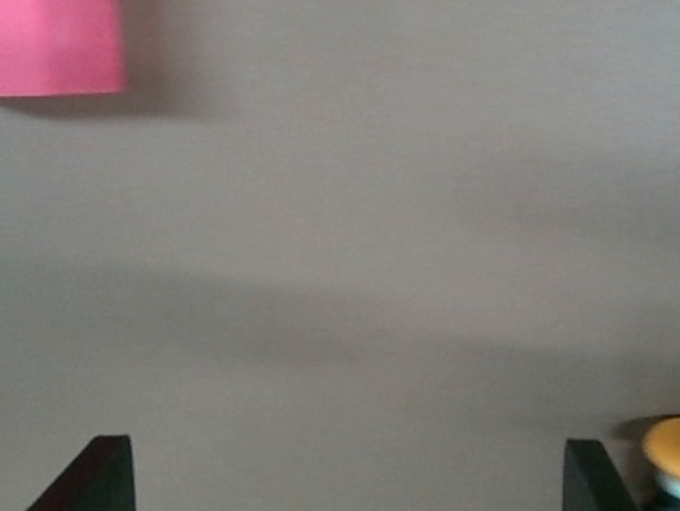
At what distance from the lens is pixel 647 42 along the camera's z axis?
24.8 centimetres

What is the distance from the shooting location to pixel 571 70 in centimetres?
25.3

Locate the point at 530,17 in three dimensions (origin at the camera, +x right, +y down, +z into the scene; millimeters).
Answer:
(67, -84, 249)

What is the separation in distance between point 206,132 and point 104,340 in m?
0.091

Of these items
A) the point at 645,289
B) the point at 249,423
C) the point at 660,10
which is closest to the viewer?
the point at 660,10

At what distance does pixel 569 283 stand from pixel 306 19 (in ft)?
0.452

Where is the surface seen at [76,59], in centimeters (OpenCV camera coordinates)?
(-7.8, -5.8, 21.8)

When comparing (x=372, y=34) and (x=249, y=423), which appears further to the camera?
(x=249, y=423)

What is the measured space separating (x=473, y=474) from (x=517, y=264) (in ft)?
0.288

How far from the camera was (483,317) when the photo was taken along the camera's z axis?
27.8 centimetres

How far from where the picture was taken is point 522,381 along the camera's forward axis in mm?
284

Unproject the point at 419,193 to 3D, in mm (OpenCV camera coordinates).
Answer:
(29, -23, 268)

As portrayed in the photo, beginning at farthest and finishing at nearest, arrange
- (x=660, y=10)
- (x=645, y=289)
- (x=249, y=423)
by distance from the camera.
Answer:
1. (x=249, y=423)
2. (x=645, y=289)
3. (x=660, y=10)

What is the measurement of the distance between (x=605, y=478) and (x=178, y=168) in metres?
0.191

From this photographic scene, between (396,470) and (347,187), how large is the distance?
0.116 meters

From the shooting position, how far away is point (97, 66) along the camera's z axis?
0.228 meters

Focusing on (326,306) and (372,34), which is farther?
(326,306)

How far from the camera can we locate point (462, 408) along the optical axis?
28.8cm

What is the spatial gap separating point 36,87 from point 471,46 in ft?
0.466

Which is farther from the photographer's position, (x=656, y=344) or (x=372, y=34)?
(x=656, y=344)

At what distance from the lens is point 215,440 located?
298 mm

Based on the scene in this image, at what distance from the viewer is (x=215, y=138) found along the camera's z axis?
0.268 m

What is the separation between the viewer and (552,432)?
11.35 inches
